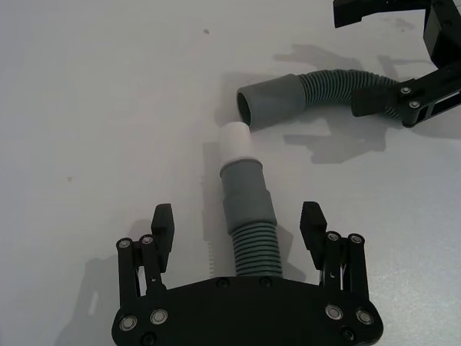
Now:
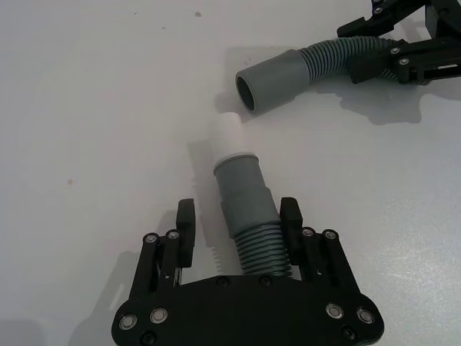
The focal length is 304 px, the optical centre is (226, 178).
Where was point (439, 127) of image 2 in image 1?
[412, 168]
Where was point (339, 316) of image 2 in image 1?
on the gripper
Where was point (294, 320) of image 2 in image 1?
on the gripper
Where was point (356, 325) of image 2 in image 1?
on the gripper
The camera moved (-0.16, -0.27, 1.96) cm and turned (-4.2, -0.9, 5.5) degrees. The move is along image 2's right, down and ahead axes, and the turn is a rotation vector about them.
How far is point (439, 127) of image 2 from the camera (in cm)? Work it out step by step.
Same point in image 1: (412, 168)
Lens distortion: small
Without the rotation = (412, 168) rotated by (4.2, 0.9, -5.5) degrees = (417, 127)
Disparity in x = 417 - 439 = -22 px
Pixels from centre = 417 - 226 = 191 px
Depth = (focal length * move right - pixels from centre * move ahead) / disparity = (304 * (-0.16) - 191 * 1.96) / (-22) = (-48.64 - 374.36) / (-22) = -423 / (-22) = 19.2 cm
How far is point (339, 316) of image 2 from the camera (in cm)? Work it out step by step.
Same point in image 1: it moves with the camera, so can't triangulate
Depth by eye ~ 8.8 cm
